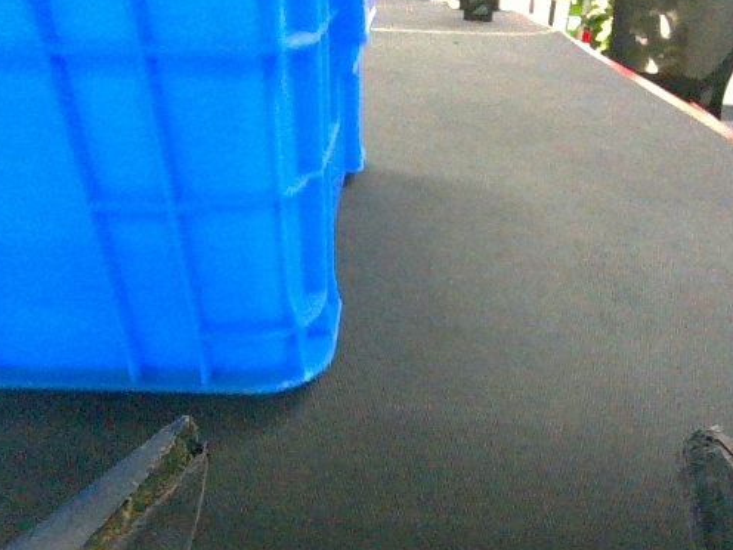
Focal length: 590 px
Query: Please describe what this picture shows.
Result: The picture shows part of a blue ribbed crate standing on a dark, flat surface, with two dark gripper tips visible along the lower edge and a bright, blurred background at the top.
Query: Which lies at a shorter distance from the camera: the spot at (448, 294) or the box at pixel (132, 161)?
Result: the box at pixel (132, 161)
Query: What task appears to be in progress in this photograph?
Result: Possibly handling items on a table
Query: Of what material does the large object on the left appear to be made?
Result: It appears to be made of moulded plastic.
